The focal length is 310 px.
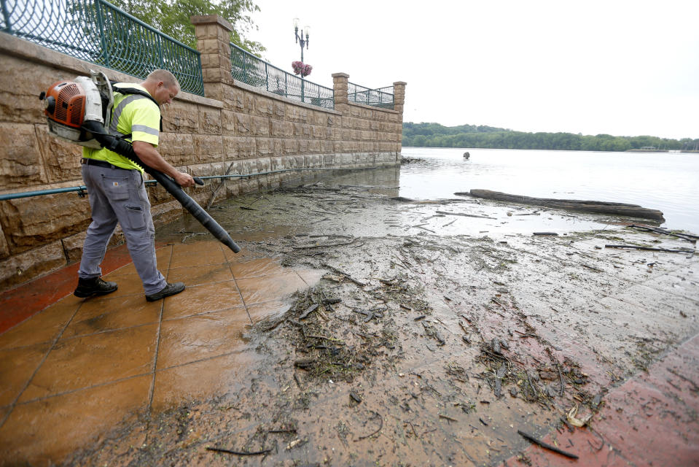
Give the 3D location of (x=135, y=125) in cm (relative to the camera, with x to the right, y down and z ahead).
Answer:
(-157, -79, 227)

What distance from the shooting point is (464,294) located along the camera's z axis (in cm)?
294

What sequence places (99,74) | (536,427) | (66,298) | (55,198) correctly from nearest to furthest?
(536,427)
(99,74)
(66,298)
(55,198)

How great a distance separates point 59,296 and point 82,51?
3.08 meters

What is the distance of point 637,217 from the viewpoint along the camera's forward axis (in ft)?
22.3

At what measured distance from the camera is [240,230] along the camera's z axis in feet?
16.3

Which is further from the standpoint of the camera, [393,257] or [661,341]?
[393,257]

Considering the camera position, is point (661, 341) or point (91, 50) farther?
point (91, 50)

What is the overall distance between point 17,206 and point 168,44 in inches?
172

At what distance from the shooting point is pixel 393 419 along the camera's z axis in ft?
5.23

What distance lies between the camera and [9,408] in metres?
1.60

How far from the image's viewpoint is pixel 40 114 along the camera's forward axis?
9.97ft

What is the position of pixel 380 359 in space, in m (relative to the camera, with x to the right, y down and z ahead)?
(0.20, 0.82, 2.03)

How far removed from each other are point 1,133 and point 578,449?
15.6ft

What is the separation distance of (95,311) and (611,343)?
3952 mm

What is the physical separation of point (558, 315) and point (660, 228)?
5072 mm

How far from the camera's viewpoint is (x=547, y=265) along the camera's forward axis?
3.78 metres

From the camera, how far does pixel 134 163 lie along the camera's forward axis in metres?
2.45

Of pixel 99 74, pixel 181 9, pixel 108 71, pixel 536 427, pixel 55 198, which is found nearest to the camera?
pixel 536 427

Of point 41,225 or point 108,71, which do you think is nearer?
point 41,225

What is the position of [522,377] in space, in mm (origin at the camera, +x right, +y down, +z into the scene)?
(1057, 877, 1885)

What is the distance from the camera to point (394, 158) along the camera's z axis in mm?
22094

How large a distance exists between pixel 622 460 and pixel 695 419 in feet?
2.04
